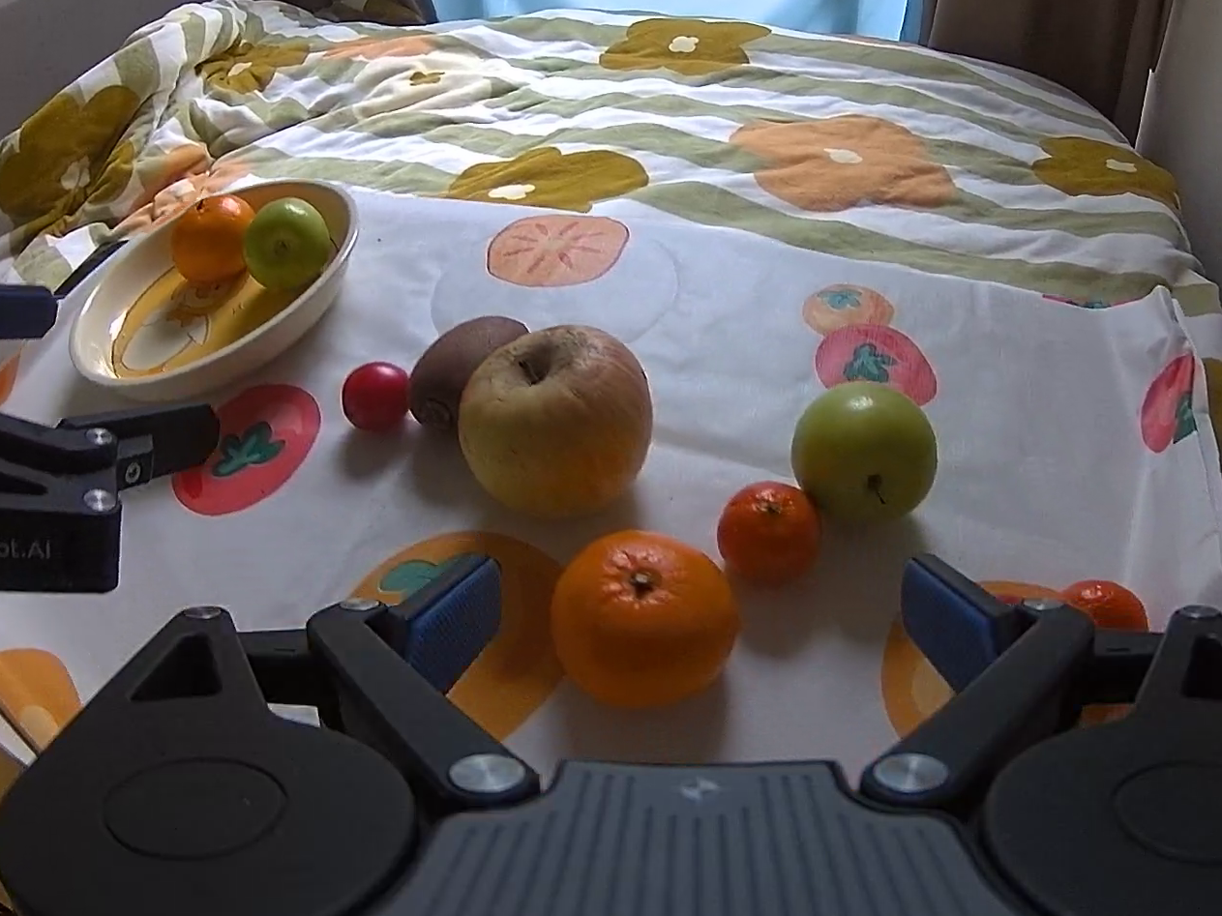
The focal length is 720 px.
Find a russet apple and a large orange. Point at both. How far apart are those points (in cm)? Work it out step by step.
Russet apple: at (556, 419), depth ~ 23.8 cm
Large orange: at (645, 617), depth ~ 20.1 cm
Offset across the image ~ 6.4 cm
Depth offset = 23.8 - 20.1 = 3.7 cm
Distance = sqrt(offset across the image**2 + depth offset**2) = sqrt(6.4**2 + 3.7**2) = 7.4 cm
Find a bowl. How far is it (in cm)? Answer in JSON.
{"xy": [300, 322], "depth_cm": 32.4}
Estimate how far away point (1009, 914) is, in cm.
3.9
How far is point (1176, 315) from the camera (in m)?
0.33
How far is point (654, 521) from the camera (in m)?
0.27
